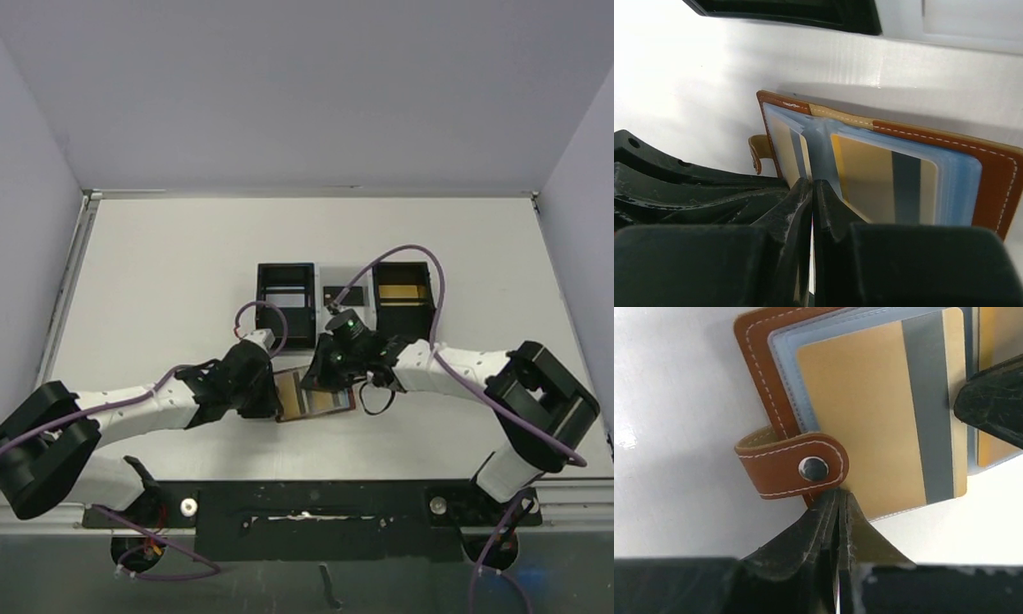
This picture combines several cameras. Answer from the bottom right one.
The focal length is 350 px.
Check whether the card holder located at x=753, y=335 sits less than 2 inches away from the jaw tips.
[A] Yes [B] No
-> B
